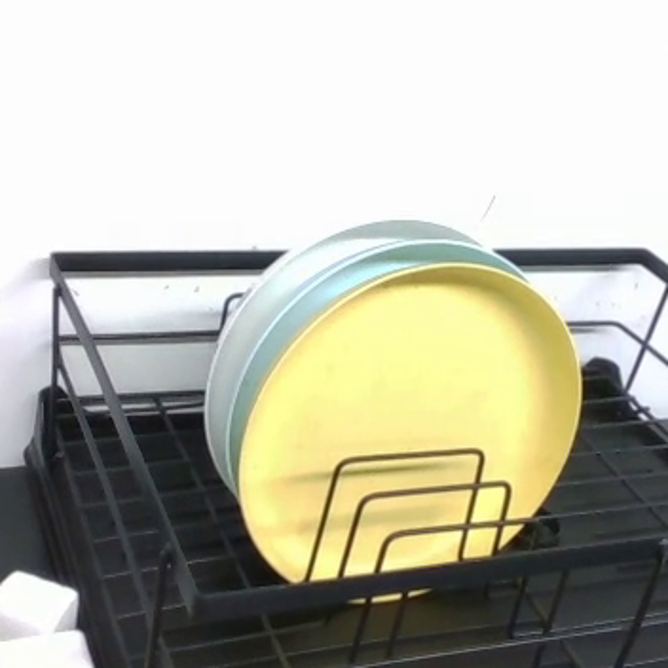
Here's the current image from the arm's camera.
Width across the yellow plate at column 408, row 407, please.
approximately 19.8 cm
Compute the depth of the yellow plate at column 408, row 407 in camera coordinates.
approximately 62.4 cm
